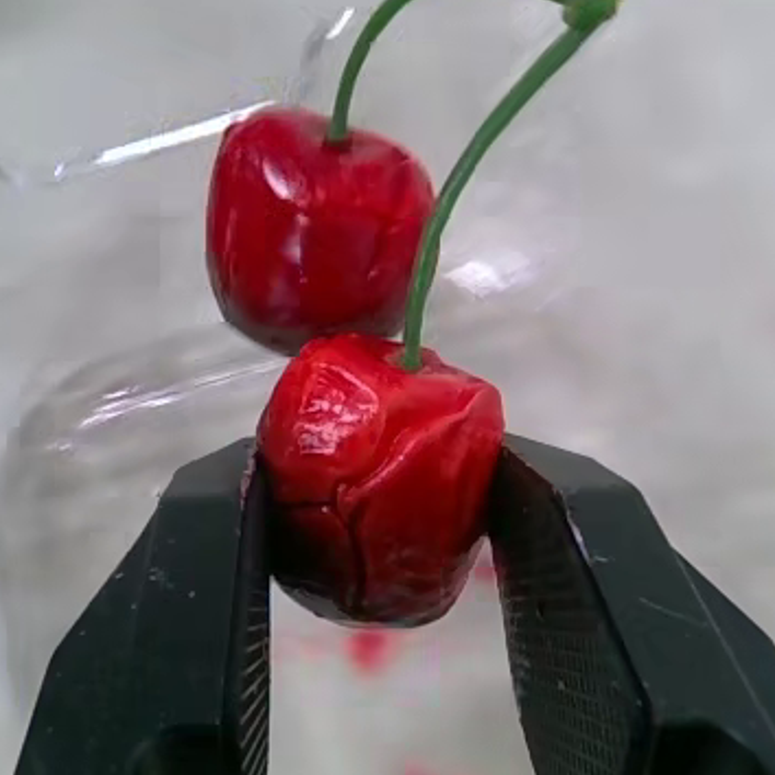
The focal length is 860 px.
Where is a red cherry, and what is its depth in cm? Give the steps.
Location: (316, 222)
Endpoints: (278, 350), (334, 145)
Size in pixels = sqrt((334 - 278)^2 + (350 - 145)^2) = 213 px
Actual size: about 2.6 cm
Distance = focal length * actual size / size in pixels = 860 * 2.6 / 213 = 10.5 cm
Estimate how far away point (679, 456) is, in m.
0.168
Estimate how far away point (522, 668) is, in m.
0.084
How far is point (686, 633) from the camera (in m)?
0.063
